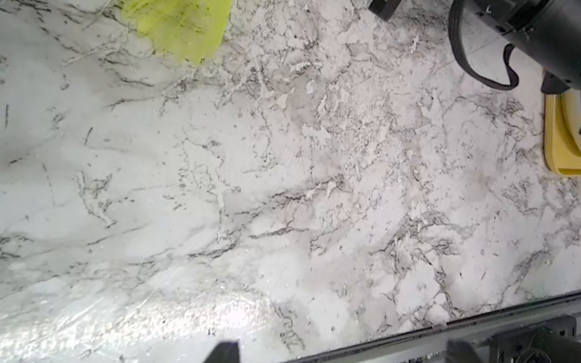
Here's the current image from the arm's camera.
Q: Say the depth of the point at (466, 321).
A: 45.0 cm.
Q: what is distance of the point at (497, 319) to the camera
A: 47.9 cm.
Q: Based on this photo, what's the distance between the point at (32, 114) and the point at (380, 137)?
A: 24.0 cm.
